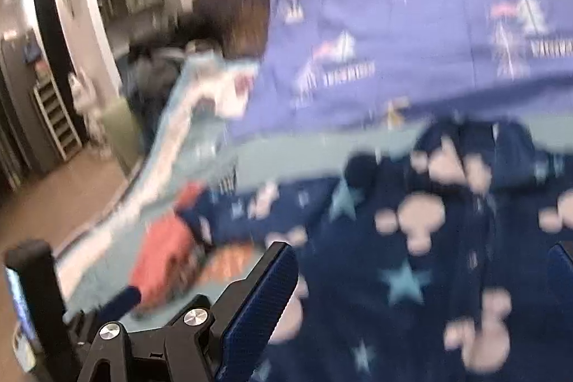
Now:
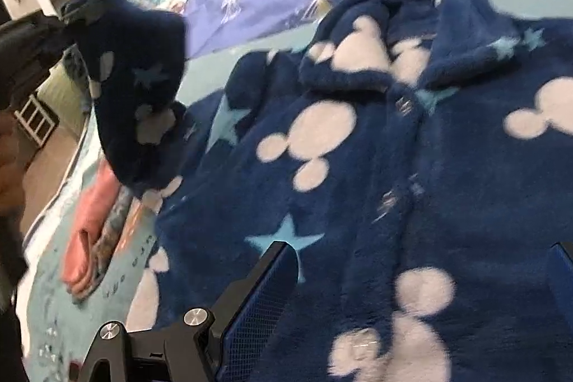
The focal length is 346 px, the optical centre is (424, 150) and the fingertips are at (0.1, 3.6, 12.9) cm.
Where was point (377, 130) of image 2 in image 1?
[461, 218]
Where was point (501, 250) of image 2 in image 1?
[535, 289]
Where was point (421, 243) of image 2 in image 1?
[492, 285]
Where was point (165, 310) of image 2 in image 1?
[311, 326]
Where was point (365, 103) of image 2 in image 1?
[451, 201]
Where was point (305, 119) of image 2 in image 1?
[410, 207]
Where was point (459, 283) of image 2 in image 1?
[513, 304]
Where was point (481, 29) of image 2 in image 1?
[526, 159]
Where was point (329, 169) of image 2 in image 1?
[431, 241]
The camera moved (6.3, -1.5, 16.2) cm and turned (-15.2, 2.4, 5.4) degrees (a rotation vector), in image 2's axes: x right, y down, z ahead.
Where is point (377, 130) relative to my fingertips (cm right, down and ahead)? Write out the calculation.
In image 1: (461, 218)
Lens distortion: small
Corrected for the turn = (461, 218) rotated by (15.2, -2.4, -5.4) degrees = (448, 122)
Shift in x = 448 - 377 = 71 px
Pixels from centre = 448 - 424 = 24 px
Depth = (focal length * move right - pixels from centre * move ahead) / shift = (346 * 6.3 - 24 * 16.2) / 71 = (2179.8 - 388.8) / 71 = 1791 / 71 = 25.2 cm
Right of the camera = (x - centre x) * depth / focal length = (377 - 424) * 25.2 / 346 = -3.4 cm
Down from the camera = (y - centre y) * depth / focal length = (130 - 150) * 25.2 / 346 = -1.5 cm
Offset = (right, down, depth) - fingertips = (-3.4, -1.5, 25.2) - (0.1, 3.6, 12.9) = (-3.5, -5.1, 12.3) cm
Between the fingers? no
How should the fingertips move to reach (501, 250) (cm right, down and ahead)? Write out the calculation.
In image 1: (535, 289)
Lens distortion: too large to triangulate
Depth by eye ~ 17.4 cm
Right of the camera ~ 4.0 cm
Down from the camera ~ 5.3 cm
Offset = (right, down, depth) - fingertips = (4.0, 5.3, 17.4) - (0.1, 3.6, 12.9) = (3.9, 1.7, 4.5) cm
Between the fingers? no
